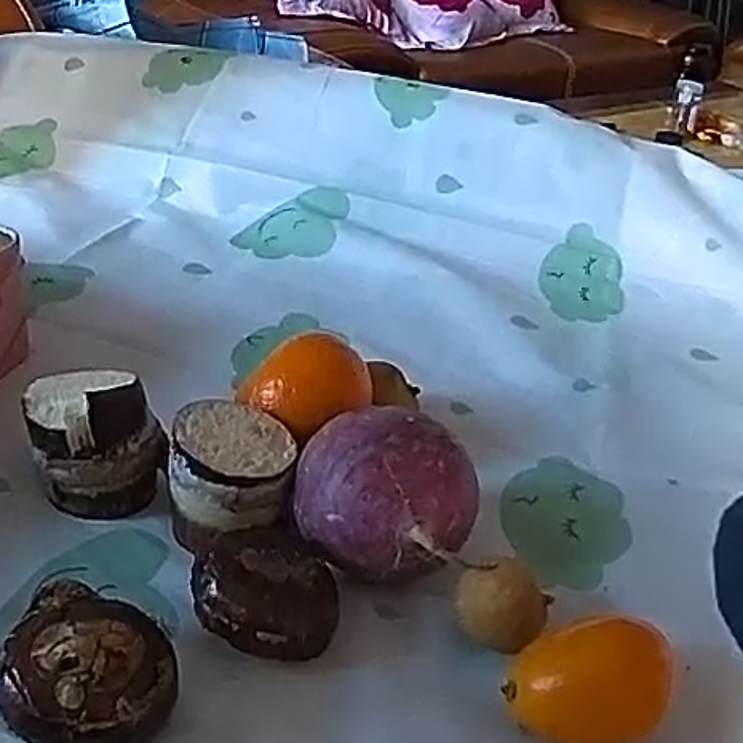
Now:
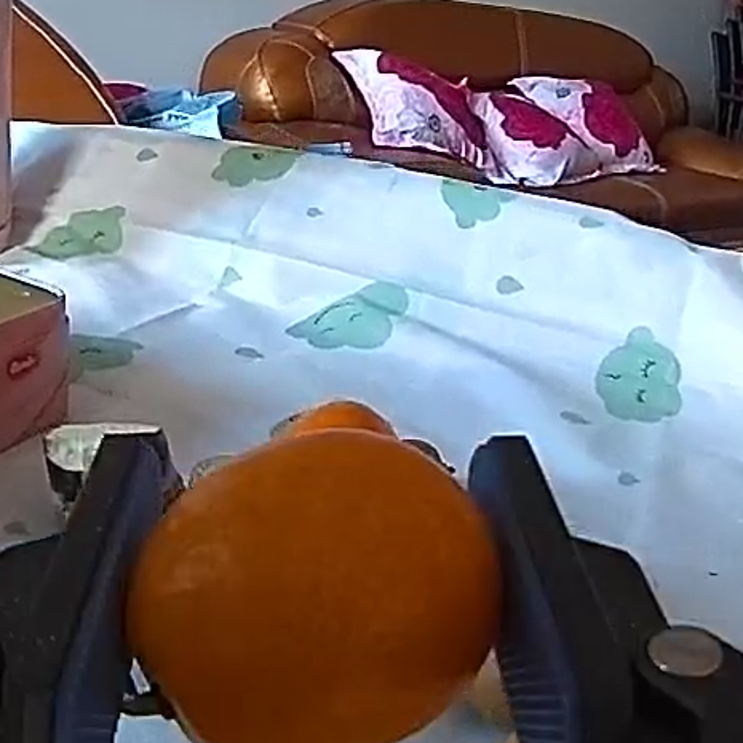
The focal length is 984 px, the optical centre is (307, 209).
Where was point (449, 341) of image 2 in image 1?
[393, 245]
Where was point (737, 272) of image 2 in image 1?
[673, 168]
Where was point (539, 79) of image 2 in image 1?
out of view
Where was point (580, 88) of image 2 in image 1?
out of view
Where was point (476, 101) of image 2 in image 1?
out of view
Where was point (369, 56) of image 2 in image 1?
out of view
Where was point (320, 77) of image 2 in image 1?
out of view
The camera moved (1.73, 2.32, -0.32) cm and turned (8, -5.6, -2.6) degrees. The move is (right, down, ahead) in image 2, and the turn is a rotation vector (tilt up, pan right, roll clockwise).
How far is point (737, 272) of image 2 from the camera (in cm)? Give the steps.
Same point in image 1: (673, 168)
Lens distortion: too large to triangulate
Depth ≈ 47.7 cm
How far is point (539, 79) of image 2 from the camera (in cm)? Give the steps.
Same point in image 1: out of view, so can't triangulate
Depth ≈ 318.9 cm
